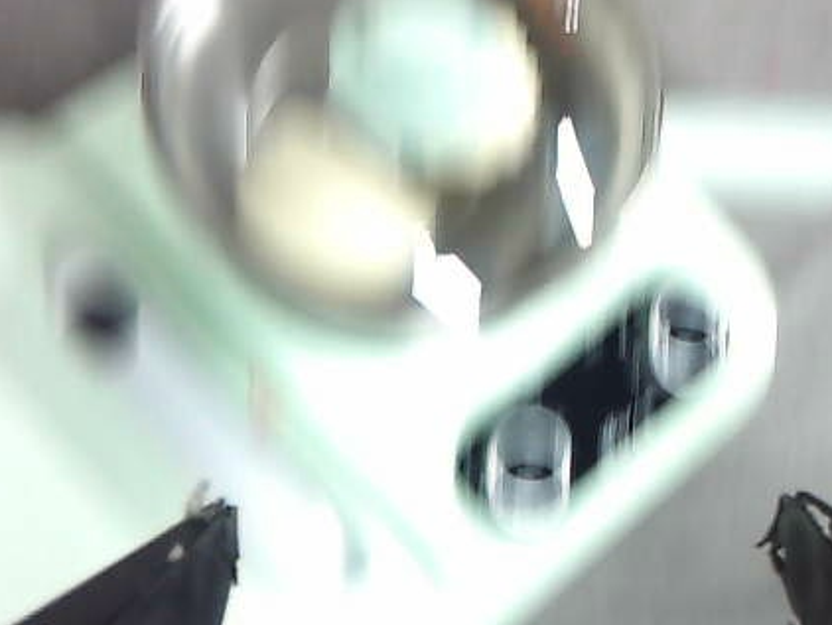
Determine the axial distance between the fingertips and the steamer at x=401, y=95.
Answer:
about 0.137 metres
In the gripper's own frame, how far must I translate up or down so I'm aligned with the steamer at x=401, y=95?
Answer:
up: 0.041 metres
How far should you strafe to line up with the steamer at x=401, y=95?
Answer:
left: 0.030 metres
